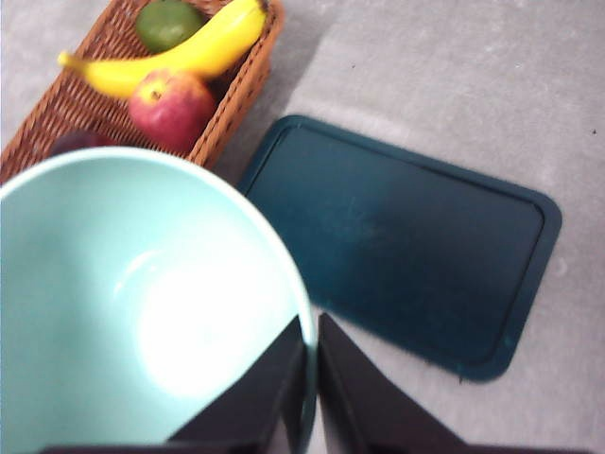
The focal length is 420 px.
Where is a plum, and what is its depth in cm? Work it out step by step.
Location: (80, 142)
Opposite edges: (51, 146), (101, 135)
Span in the image = √((101 - 51)² + (146 - 135)²) = 51 px
Physical span ≈ 4.5 cm
Distance from the camera = focal length · physical span / span in the image = 420 · 4.5 / 51 = 37.1 cm
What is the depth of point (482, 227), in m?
0.349
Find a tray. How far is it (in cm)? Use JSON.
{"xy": [406, 237], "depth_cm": 35.8}
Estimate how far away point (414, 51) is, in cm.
42.4
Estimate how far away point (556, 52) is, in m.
0.393
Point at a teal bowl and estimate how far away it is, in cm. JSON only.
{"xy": [143, 303], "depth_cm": 16.7}
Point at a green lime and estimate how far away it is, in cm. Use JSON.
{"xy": [165, 21], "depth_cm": 40.9}
